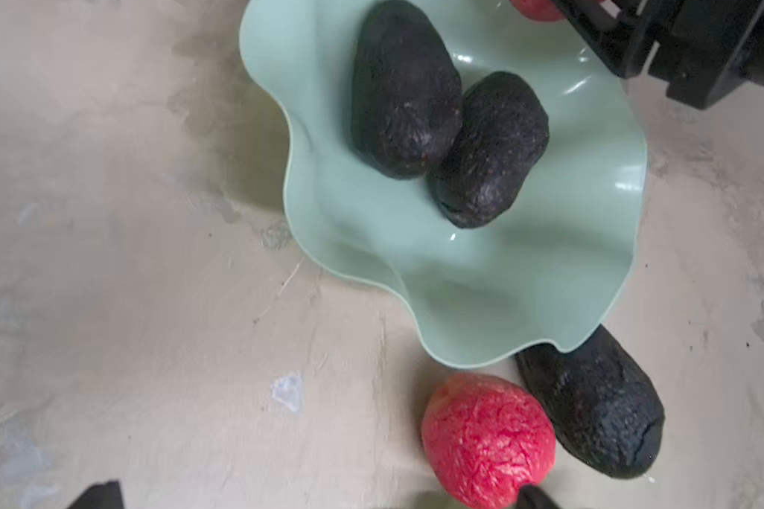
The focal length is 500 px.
Q: Please tell me how long the dark bumpy avocado at column 403, row 75 is. I need it in m. Answer in JSON.
A: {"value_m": 0.088}
Q: Is the dark bumpy avocado at column 403, row 75 more than 0.068 m in width? Answer in JSON.
A: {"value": false}
Q: How long would a straight line from the red fruit at column 487, row 432 to the dark bumpy avocado at column 403, row 75 be? I need it in m. Answer in JSON.
A: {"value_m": 0.158}
Q: Compare the depth of the red fruit at column 487, row 432 and the mint-green fruit bowl; which is closer to the camera? Answer in JSON.
A: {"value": "red fruit"}
Q: Find the depth of the dark bumpy avocado at column 403, row 75. I need it in m. Answer in JSON.
A: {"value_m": 0.239}
